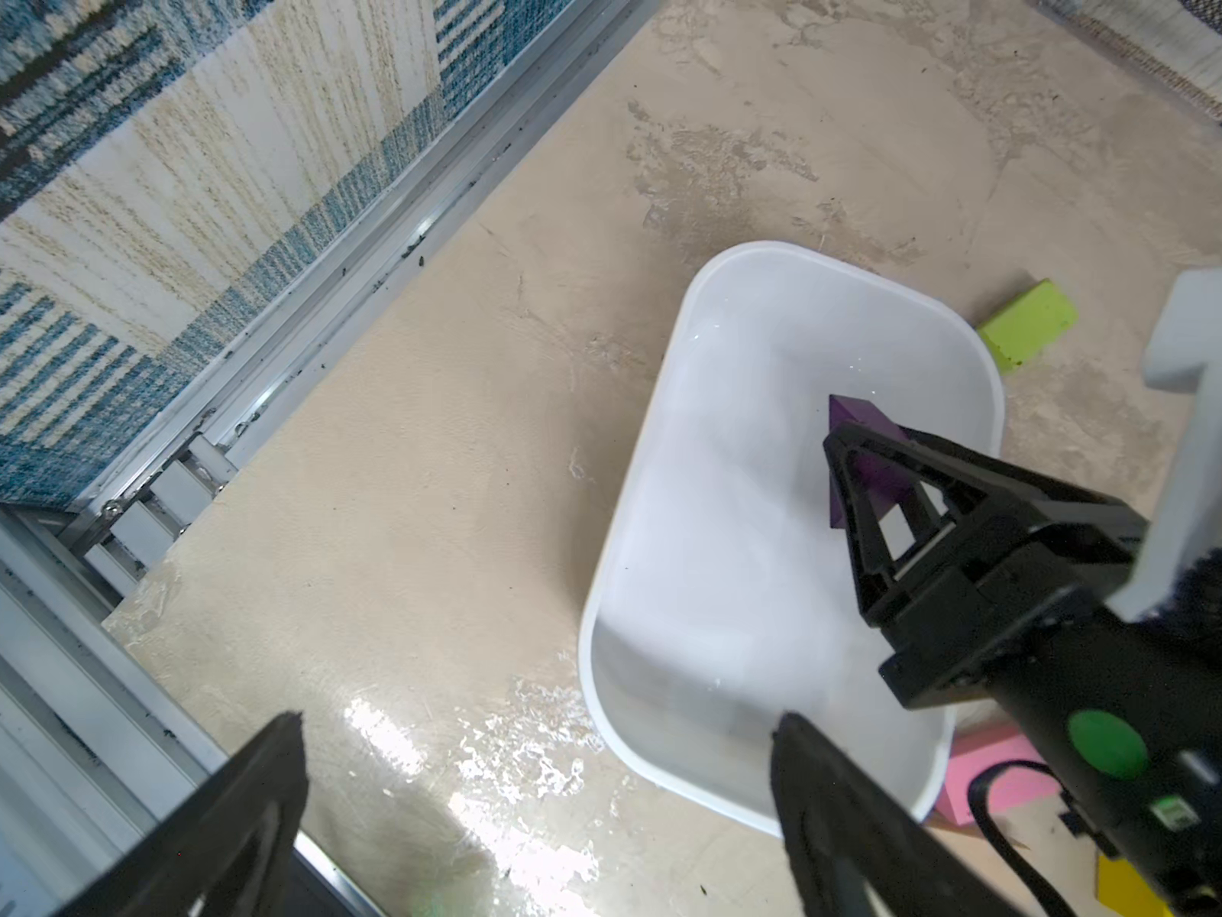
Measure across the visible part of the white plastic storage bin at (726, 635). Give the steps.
True span ≈ 24.8 cm
Edge pixels: (725, 813), (893, 283)
Span in pixels = √((893 - 725)² + (813 - 283)²) = 556 px
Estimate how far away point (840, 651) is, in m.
0.280
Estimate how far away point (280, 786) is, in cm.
8.5
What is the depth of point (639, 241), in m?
0.324
